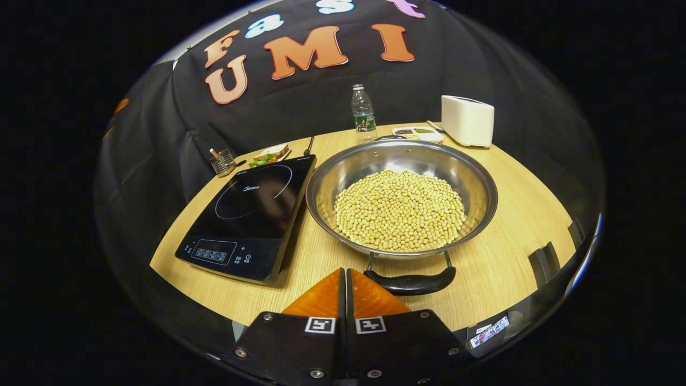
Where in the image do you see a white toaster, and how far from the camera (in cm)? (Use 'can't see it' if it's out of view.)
(467, 120), 34.0 centimeters
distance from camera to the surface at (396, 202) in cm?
The camera's distance to the surface at (396, 202) comes out to 25.6 centimeters.
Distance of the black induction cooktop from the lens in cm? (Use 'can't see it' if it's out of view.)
The distance between the lens and the black induction cooktop is 25.5 centimeters.
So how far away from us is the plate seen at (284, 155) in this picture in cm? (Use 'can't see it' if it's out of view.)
The estimated depth of the plate seen at (284, 155) from the camera is 57.5 centimeters.
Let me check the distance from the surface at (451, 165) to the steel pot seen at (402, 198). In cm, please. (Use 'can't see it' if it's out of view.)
A straight line from the surface at (451, 165) to the steel pot seen at (402, 198) would be 11.4 centimeters long.
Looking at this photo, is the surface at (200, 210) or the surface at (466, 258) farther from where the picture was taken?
Comparing the surface at (200, 210) with the surface at (466, 258), the object at greater depth is the surface at (200, 210).
